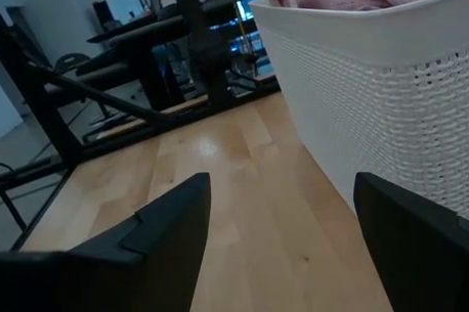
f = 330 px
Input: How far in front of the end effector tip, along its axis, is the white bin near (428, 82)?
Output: 6.8 cm
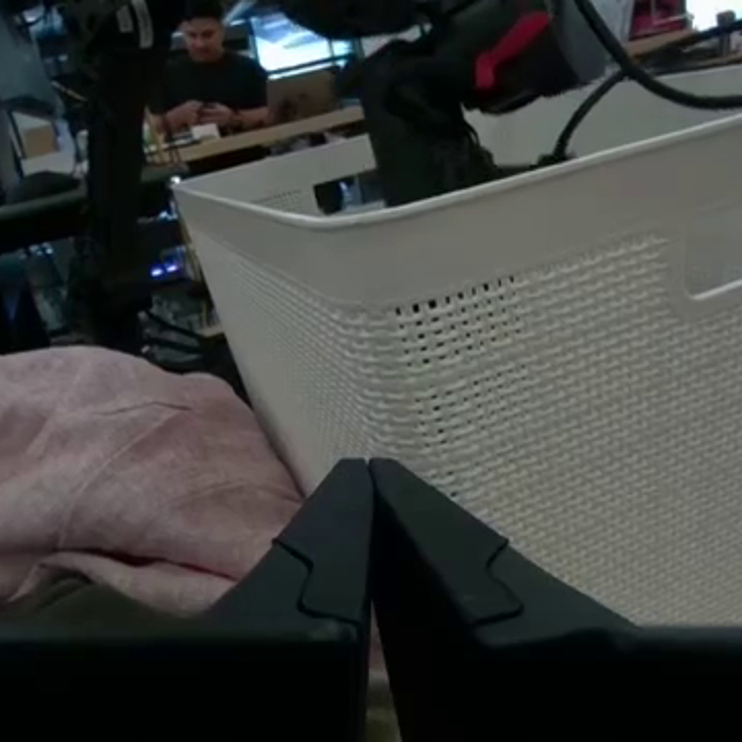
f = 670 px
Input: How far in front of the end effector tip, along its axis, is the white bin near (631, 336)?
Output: 9.4 cm
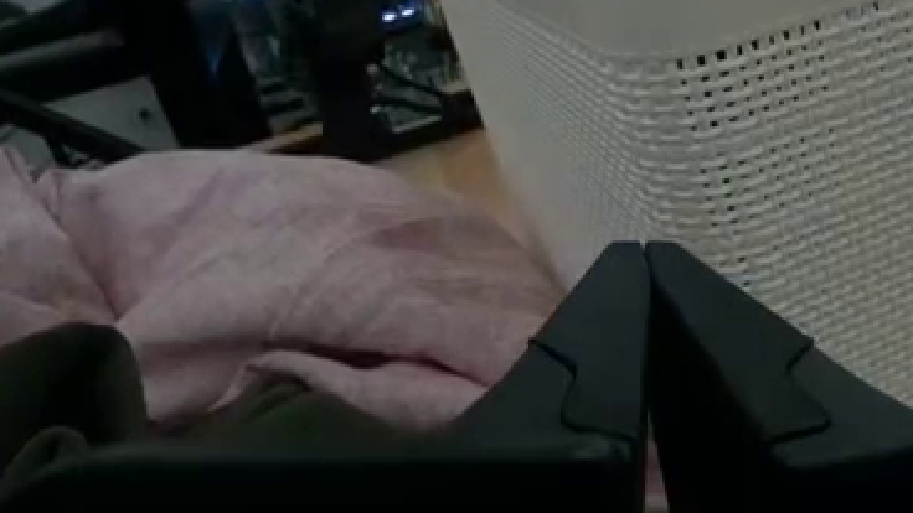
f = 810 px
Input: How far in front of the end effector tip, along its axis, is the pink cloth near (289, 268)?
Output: 20.5 cm
